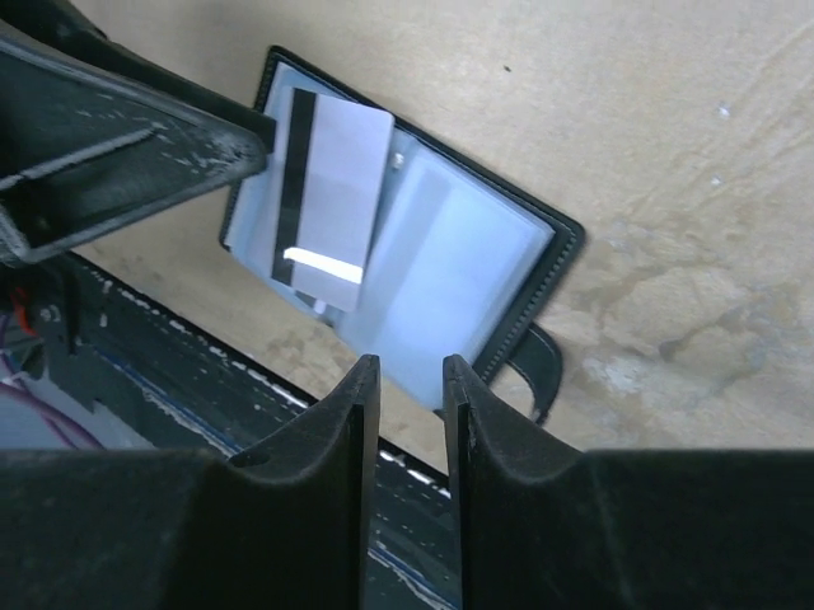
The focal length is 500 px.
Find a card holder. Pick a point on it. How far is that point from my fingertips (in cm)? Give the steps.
Where the fingertips would meet: pixel (411, 364), depth ≈ 15.0 cm
Card holder: pixel (471, 254), depth ≈ 18.9 cm
Forward = object depth - fingertip depth = 18.9 - 15.0 = 3.9 cm
Right of the fingertips ≈ 2.2 cm
Down from the fingertips ≈ -3.7 cm
Total distance = √(forward² + right² + down²) = √(3.9² + 2.2² + (-3.7)²) = 5.8 cm
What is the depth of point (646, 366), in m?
0.177
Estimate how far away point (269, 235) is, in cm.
23.7
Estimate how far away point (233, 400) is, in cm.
30.5
